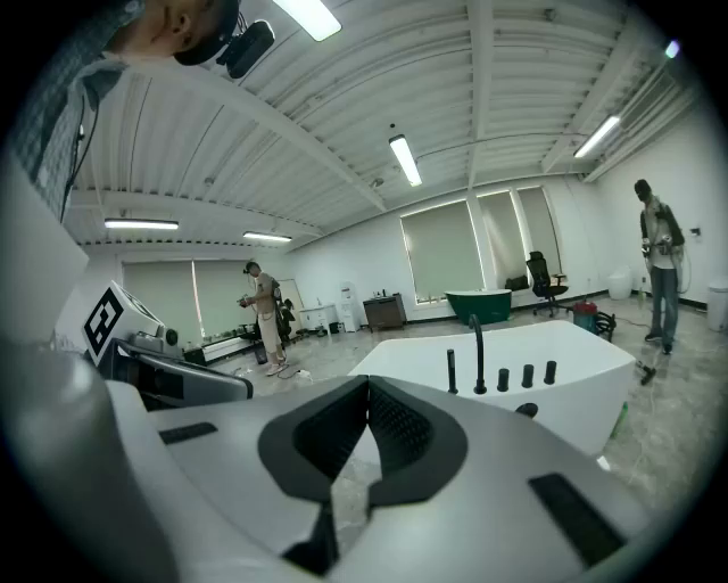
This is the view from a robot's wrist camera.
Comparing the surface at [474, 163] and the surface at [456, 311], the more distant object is the surface at [456, 311].
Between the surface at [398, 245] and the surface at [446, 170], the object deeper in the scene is the surface at [398, 245].
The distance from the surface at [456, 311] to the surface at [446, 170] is 9.3 feet.
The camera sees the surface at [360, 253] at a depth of 14.8 feet.
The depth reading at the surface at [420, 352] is 3.8 feet.
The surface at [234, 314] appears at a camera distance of 13.6 feet.
